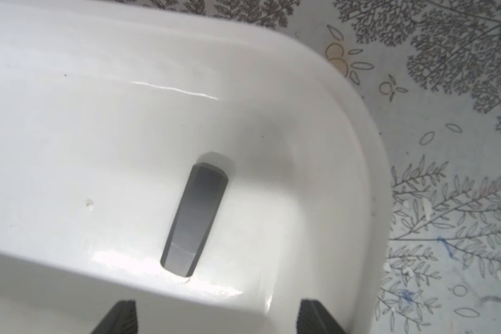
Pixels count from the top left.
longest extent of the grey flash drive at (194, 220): 2 inches
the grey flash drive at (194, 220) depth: 6 inches
